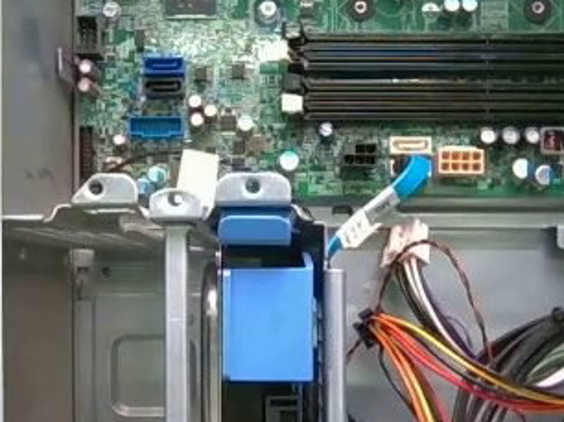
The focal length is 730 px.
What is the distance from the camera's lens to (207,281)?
0.585ft

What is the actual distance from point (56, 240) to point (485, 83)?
18.6cm

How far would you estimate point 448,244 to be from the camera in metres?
0.323

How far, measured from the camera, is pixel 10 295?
23.2 cm

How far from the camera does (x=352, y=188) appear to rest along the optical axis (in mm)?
316

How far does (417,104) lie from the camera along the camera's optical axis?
314 mm

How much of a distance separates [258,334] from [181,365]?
20 mm

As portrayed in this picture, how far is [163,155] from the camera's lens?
0.313m

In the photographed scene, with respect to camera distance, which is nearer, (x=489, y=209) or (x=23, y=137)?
(x=23, y=137)

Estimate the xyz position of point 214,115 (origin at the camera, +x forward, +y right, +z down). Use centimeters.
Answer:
(30.9, -2.8, -3.9)

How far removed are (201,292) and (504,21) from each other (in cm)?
21.1

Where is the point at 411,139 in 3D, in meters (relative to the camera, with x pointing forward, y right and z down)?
(0.310, 0.054, -0.029)

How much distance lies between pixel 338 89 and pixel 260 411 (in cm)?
17.5

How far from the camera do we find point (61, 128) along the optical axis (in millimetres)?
302

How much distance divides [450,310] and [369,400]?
54 mm

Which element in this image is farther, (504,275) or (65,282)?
(504,275)

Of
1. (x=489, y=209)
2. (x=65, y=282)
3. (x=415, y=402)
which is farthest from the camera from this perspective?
(x=489, y=209)

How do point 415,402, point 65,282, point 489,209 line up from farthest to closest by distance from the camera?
1. point 489,209
2. point 65,282
3. point 415,402

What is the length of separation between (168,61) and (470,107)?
0.128 meters

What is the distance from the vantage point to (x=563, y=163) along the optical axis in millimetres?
318

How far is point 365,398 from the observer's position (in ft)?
1.042

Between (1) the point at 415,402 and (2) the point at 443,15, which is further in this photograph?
(2) the point at 443,15

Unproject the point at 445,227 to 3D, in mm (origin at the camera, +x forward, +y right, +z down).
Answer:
(323, 71, 8)
